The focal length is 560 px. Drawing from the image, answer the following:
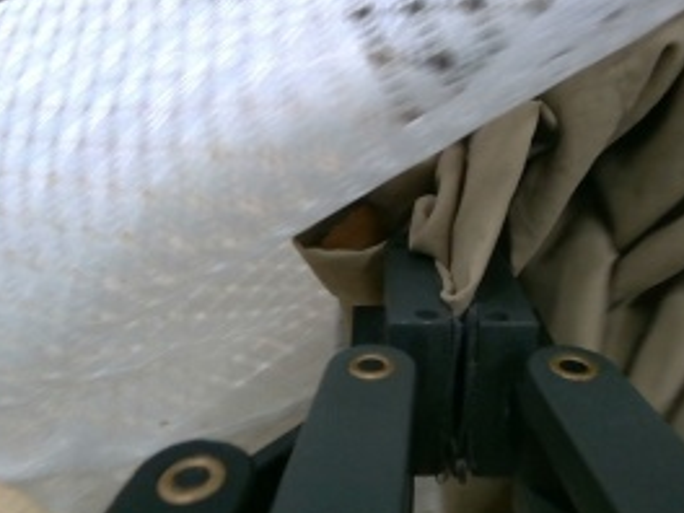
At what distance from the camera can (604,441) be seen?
56 mm

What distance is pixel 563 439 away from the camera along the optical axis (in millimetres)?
59

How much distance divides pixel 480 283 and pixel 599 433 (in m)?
0.032

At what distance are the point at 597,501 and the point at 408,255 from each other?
0.161 ft

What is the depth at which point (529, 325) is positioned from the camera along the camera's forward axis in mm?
76

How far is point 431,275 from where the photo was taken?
8.8cm

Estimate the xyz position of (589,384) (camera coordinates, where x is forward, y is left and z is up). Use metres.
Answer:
(0.065, -0.030, -0.015)

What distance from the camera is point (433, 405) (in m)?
0.080

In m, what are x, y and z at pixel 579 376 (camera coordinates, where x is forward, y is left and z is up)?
(0.067, -0.029, -0.015)

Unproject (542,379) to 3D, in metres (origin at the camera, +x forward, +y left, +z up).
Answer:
(0.066, -0.024, -0.015)

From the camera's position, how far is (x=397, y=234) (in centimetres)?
9.8

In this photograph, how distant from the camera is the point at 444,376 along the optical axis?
0.259 feet

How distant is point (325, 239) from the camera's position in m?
0.097

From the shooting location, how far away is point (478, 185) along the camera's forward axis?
83 mm
